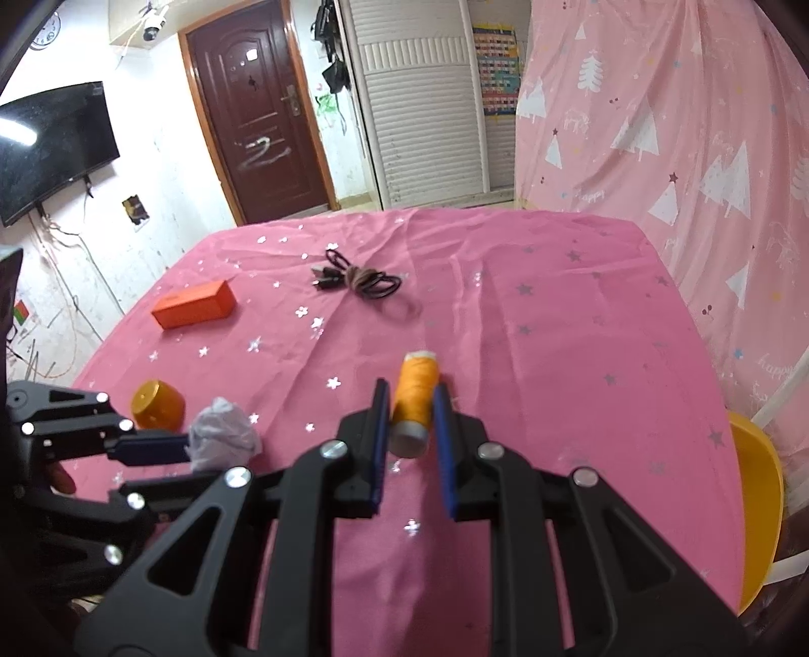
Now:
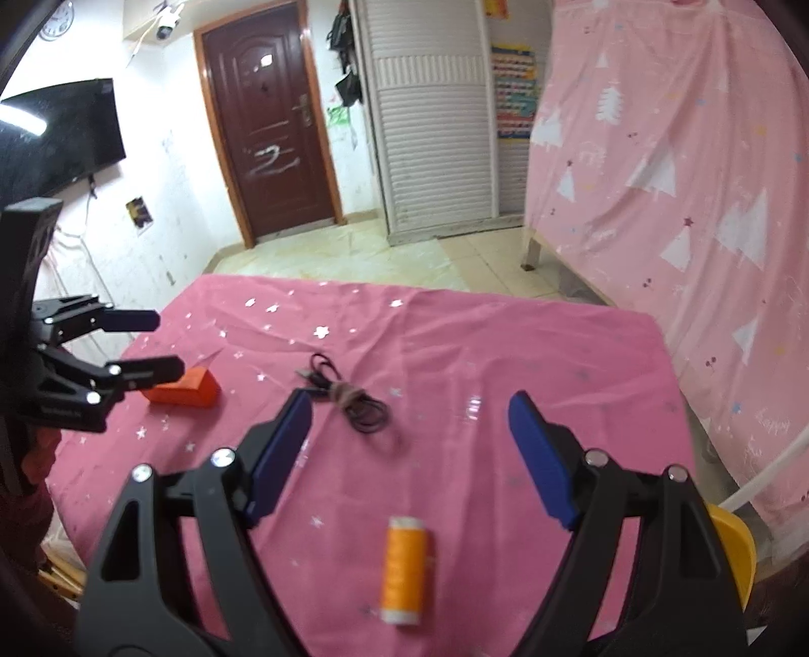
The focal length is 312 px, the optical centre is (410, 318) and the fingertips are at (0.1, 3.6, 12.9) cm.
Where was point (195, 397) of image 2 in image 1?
[213, 307]
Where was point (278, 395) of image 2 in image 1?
[295, 293]
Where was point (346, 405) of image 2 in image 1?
[359, 281]
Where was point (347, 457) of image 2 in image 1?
[362, 325]
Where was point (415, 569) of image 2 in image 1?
[430, 386]
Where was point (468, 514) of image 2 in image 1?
[484, 356]
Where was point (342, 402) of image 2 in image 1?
[356, 280]
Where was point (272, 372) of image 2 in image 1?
[288, 279]
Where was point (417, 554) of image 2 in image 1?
[431, 375]
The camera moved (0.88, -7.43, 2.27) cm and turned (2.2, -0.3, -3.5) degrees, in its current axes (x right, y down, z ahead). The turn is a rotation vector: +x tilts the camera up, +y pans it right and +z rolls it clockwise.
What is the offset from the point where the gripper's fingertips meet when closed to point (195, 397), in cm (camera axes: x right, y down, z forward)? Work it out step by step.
In image 1: (213, 307)
Lens distortion: too large to triangulate
Depth by eye ≈ 20.0 cm
Right of the camera ≈ -17.2 cm
Down from the camera ≈ 6.3 cm
From the fingertips = (right, down, depth) - fingertips = (-17.2, 6.3, 20.0) - (0.1, 3.6, 12.9) = (-17.3, 2.7, 7.1) cm
Would the fingertips close on that exact spot? no
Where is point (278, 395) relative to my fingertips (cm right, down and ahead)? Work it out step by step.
In image 1: (295, 293)
Lens distortion: too large to triangulate
Depth by eye ≈ 21.5 cm
Right of the camera ≈ -10.0 cm
Down from the camera ≈ 5.8 cm
From the fingertips = (right, down, depth) - fingertips = (-10.0, 5.8, 21.5) - (0.1, 3.6, 12.9) = (-10.1, 2.2, 8.6) cm
Would the fingertips close on that exact spot? no
